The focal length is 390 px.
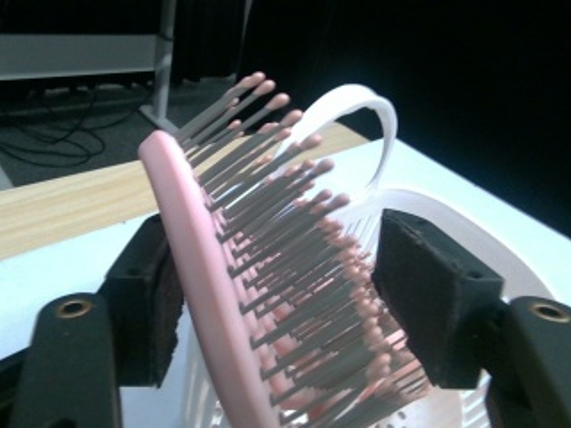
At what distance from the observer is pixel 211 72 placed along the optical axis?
224.1 centimetres

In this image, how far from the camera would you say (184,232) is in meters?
0.075

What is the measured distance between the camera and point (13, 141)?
4.474 feet

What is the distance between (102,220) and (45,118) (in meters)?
1.561

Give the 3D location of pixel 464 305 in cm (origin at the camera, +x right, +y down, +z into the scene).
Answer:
(3.3, 1.7, 7.5)

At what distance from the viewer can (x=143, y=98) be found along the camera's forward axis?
1.906m

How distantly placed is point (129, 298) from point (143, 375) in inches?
0.65

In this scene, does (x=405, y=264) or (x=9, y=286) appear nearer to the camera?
(x=405, y=264)

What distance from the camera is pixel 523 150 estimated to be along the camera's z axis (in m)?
1.136

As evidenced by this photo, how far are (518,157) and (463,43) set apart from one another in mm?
369

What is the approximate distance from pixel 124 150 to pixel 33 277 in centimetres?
142.7

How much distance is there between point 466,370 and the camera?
0.080 metres

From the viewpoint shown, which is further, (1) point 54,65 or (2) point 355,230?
(1) point 54,65

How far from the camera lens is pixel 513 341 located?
67 millimetres

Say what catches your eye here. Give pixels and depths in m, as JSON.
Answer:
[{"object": "brush", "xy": [202, 248], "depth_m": 0.074}]

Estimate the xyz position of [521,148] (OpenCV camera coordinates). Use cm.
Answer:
(65.5, -18.2, 113.9)

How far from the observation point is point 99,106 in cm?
173.9
